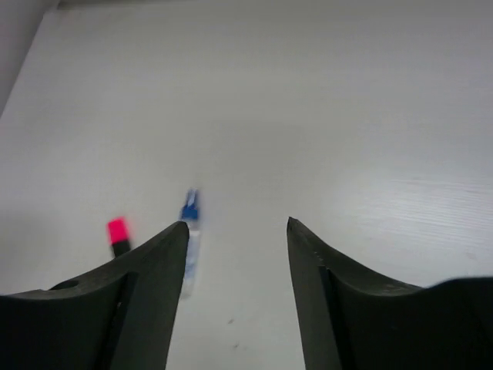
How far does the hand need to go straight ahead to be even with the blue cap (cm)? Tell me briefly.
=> 15.7 cm in the pointing direction.
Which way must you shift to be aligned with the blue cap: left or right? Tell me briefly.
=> Confirmed: left.
